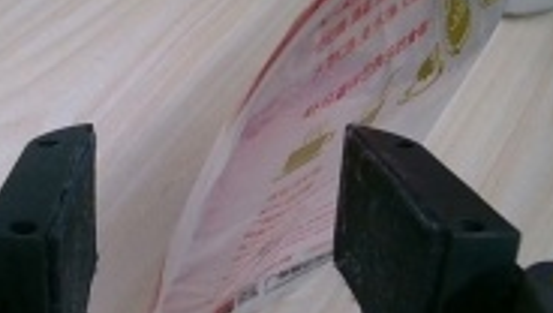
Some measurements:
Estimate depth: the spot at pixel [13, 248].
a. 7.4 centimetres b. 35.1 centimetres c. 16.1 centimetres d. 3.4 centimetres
a
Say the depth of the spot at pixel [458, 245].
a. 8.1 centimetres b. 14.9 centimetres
a
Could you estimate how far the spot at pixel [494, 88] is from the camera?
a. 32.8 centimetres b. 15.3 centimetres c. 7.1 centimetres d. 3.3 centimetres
a
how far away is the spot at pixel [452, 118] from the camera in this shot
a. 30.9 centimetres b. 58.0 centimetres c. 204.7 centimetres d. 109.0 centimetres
a
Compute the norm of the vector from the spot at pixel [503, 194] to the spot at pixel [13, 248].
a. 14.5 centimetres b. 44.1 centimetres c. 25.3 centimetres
c
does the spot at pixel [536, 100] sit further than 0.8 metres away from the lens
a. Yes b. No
b
